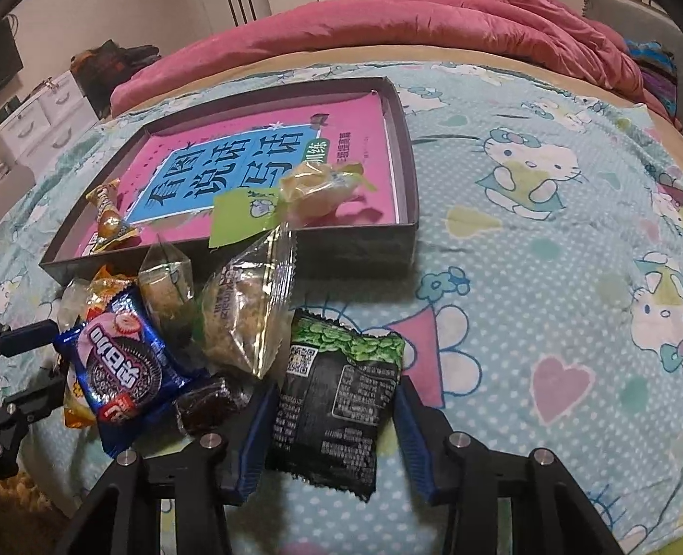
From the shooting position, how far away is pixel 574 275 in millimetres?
126

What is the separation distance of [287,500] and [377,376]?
2.52 inches

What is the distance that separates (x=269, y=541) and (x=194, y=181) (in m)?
0.253

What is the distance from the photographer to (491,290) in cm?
13.4

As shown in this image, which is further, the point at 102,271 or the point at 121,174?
the point at 121,174

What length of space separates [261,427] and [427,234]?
0.132 meters

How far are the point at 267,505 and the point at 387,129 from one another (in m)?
0.264

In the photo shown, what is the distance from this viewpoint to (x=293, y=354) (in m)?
0.112

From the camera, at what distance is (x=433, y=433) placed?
0.078 meters

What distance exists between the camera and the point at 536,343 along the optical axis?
0.363 ft

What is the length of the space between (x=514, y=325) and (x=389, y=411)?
7.0 centimetres

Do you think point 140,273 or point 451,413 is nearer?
point 451,413

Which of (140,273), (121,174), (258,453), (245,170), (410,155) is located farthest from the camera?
(121,174)

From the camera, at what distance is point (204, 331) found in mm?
108

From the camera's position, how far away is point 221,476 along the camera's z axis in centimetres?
5.8

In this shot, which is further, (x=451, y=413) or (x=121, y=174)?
(x=121, y=174)

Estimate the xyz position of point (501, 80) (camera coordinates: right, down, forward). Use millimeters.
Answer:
(230, -294, 311)

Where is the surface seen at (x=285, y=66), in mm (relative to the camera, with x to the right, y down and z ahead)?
(-92, -365, 404)

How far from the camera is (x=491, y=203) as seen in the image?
0.576 feet

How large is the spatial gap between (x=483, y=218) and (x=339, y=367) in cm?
13.0

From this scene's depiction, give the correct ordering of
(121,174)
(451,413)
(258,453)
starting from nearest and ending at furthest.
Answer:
(258,453)
(451,413)
(121,174)

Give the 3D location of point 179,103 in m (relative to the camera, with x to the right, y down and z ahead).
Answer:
(-0.275, -0.310, 0.388)

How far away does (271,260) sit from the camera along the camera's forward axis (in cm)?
11.8
